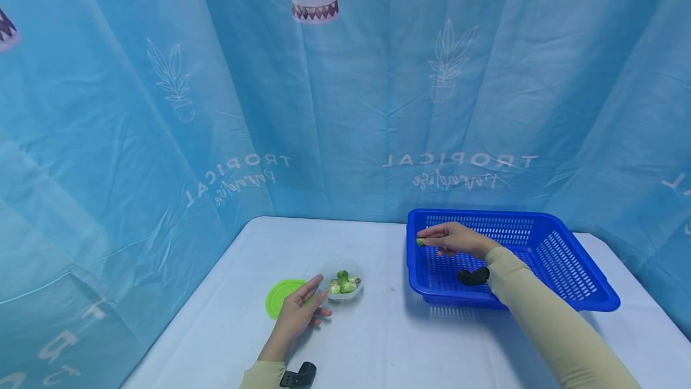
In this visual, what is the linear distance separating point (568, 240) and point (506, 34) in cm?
49.1

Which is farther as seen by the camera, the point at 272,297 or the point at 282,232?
the point at 282,232

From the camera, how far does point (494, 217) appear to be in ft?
2.21

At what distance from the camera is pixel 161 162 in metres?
0.50

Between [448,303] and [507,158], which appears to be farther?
[507,158]

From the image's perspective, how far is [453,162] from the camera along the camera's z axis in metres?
0.69

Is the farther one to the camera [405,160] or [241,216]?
[241,216]

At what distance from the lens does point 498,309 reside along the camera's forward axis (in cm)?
54.6

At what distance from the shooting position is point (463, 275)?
506 millimetres

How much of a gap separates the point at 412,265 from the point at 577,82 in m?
0.53

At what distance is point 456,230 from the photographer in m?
0.54

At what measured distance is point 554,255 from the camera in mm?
586

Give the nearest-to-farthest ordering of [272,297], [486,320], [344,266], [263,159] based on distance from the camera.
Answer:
[486,320]
[272,297]
[344,266]
[263,159]

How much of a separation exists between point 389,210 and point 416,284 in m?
0.33

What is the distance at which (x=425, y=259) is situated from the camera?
1.854 feet

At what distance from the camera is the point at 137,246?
0.45 meters

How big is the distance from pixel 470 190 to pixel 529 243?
201mm

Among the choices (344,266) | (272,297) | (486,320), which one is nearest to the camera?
(486,320)

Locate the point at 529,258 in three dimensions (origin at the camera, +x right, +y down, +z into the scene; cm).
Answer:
(43.9, 17.8, 64.8)

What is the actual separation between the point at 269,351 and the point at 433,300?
0.34m

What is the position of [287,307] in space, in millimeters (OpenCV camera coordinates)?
(-124, 246, 507)

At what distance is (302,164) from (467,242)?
45.6 cm

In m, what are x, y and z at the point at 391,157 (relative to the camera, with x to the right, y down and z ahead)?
(0.105, -0.105, 0.689)
